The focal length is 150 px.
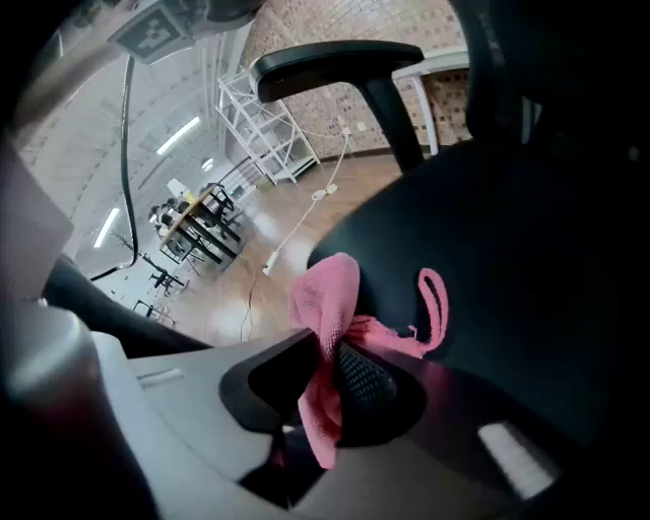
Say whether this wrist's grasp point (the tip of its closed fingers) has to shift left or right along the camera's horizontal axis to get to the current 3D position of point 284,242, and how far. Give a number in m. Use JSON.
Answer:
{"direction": "left", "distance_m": 0.352}

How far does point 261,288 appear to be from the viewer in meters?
1.064

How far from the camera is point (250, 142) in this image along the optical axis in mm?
2057

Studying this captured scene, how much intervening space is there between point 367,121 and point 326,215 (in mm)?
1112

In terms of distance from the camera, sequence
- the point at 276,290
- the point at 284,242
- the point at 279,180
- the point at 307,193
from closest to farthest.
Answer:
the point at 276,290 < the point at 284,242 < the point at 307,193 < the point at 279,180

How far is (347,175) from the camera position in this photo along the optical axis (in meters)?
1.496

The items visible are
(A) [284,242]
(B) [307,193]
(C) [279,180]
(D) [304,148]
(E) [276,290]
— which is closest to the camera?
(E) [276,290]

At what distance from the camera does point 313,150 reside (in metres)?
2.159

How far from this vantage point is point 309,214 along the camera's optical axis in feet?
4.463

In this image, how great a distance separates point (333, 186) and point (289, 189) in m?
0.965

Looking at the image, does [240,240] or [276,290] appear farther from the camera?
[240,240]

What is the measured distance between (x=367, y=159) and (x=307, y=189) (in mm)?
789

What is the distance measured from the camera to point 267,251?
1.346m

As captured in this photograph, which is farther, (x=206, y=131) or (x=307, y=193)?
(x=206, y=131)

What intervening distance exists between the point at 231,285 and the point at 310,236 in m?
0.931

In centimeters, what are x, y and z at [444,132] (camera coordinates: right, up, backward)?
(92.6, 95.6, -82.1)

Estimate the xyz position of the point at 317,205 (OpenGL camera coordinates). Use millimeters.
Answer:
(-86, 454, -1391)

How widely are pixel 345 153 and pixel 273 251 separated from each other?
62.13 inches

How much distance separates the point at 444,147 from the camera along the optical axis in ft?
3.003

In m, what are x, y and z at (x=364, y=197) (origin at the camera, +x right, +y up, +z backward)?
(0.289, 0.435, -1.117)

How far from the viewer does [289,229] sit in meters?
1.379

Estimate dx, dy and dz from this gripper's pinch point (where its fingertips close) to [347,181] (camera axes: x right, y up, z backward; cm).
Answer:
(21.7, 77.1, -130.7)

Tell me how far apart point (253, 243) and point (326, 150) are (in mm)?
1667

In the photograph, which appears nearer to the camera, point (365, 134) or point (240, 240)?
point (365, 134)

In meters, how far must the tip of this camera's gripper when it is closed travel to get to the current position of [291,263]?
0.986

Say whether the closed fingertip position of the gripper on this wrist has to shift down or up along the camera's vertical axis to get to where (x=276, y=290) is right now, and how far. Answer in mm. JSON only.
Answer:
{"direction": "down", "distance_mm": 195}

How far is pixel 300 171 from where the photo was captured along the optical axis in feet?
7.284
